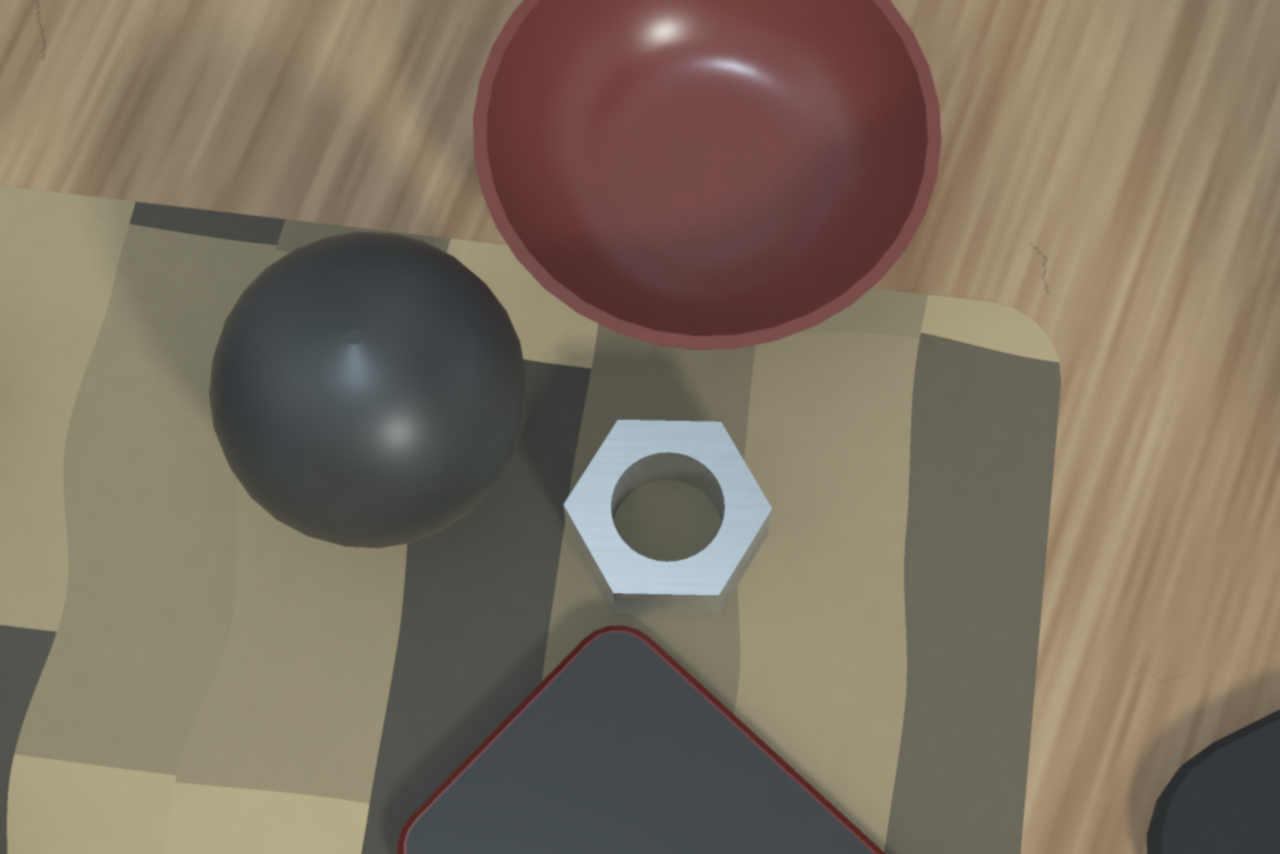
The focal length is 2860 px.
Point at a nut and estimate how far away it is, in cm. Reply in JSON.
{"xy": [681, 461], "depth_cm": 61.8}
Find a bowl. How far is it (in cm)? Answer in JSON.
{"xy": [707, 159], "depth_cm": 65.2}
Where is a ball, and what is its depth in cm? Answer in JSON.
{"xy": [368, 390], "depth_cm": 57.1}
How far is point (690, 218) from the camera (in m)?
0.65
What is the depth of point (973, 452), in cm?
63.4
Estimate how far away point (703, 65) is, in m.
0.66
